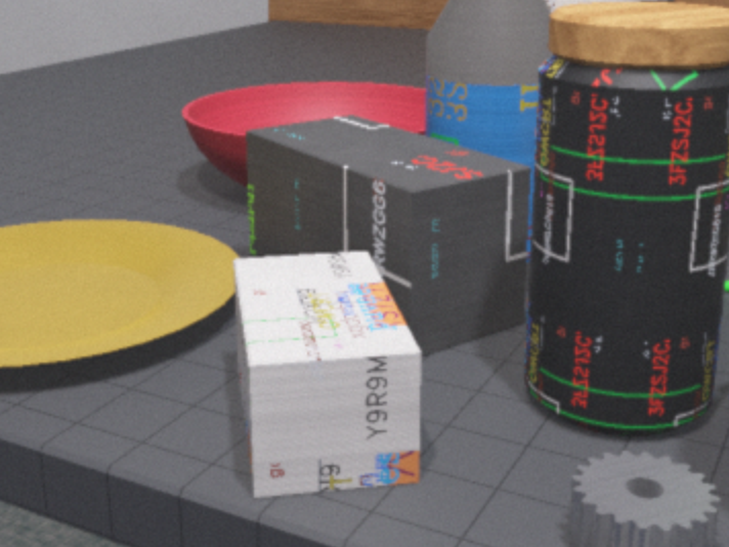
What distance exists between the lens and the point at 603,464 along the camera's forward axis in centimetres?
30.0

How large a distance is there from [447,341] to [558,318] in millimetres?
79

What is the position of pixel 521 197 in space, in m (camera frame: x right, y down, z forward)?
(0.065, -0.031, 0.418)

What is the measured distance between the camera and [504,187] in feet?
1.347

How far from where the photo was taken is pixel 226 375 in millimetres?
396

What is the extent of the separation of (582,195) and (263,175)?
0.193 metres

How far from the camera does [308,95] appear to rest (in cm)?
70.6

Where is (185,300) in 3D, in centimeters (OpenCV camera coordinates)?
(-7.7, 1.1, 44.0)

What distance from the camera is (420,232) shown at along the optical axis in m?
0.391

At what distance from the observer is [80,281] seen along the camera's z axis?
479mm

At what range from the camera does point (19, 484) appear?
35.9 centimetres

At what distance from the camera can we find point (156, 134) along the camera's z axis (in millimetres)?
788
